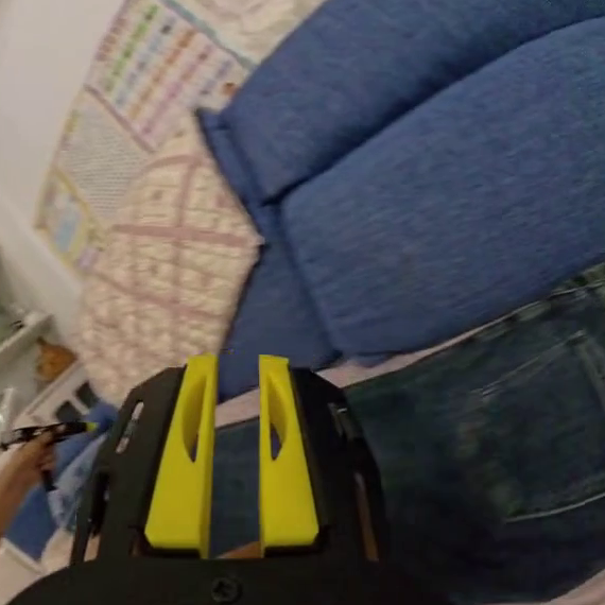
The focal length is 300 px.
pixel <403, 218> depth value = 50.1 cm
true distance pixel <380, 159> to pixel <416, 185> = 8.8 cm
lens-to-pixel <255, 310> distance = 73.5 cm
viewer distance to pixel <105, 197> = 139.5 cm
